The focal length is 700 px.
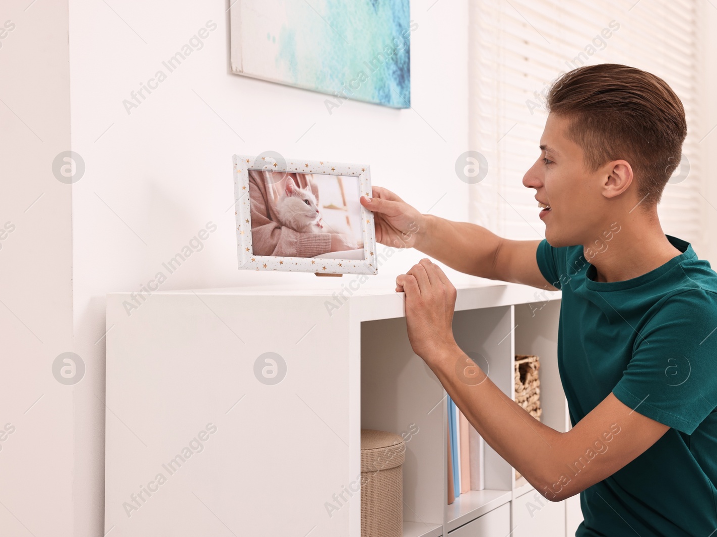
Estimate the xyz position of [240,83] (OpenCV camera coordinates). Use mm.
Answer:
(-227, -357, 1345)

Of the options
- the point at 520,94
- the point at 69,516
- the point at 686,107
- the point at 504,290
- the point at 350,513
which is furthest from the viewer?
the point at 686,107

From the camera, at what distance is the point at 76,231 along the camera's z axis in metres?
1.08

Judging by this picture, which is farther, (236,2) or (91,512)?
(236,2)

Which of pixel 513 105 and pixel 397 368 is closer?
pixel 397 368

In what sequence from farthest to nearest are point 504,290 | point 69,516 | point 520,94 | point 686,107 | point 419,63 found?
point 686,107 → point 520,94 → point 419,63 → point 504,290 → point 69,516

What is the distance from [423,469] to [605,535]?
32 centimetres

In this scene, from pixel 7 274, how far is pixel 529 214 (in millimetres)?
1584

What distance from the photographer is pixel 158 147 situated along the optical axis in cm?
121

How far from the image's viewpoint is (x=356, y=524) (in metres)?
0.93

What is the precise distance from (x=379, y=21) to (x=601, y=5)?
1.25 m

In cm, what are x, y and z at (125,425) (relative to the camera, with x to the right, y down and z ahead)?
(-36, 25, 110)

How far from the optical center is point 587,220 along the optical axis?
3.63 ft

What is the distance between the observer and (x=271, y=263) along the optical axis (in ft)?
3.58

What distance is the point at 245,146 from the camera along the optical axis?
1353 millimetres

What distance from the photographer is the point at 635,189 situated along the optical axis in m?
1.09

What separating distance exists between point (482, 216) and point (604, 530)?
1056 mm

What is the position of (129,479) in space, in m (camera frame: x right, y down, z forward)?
(-0.36, 0.33, 1.09)

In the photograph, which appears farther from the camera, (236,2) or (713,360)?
(236,2)

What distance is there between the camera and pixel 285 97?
1432 millimetres

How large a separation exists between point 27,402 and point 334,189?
1.97 feet

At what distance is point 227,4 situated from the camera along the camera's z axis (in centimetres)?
132

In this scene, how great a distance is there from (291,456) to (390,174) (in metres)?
0.92
